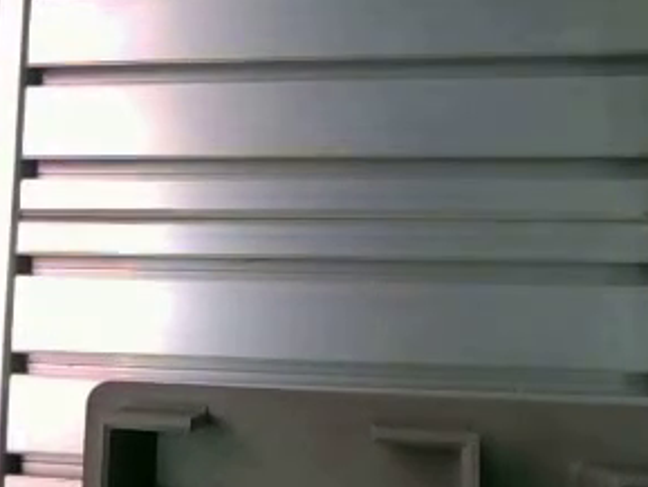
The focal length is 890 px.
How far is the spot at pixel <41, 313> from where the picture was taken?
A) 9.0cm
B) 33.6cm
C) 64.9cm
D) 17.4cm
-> B
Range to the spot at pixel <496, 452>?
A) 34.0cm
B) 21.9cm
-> A
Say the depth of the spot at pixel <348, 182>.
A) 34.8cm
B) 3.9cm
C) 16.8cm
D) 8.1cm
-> A
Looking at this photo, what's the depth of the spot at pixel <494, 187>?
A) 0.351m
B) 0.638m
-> A
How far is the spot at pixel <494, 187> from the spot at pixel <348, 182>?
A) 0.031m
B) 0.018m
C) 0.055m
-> C
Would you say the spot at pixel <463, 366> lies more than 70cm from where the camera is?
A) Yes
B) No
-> B
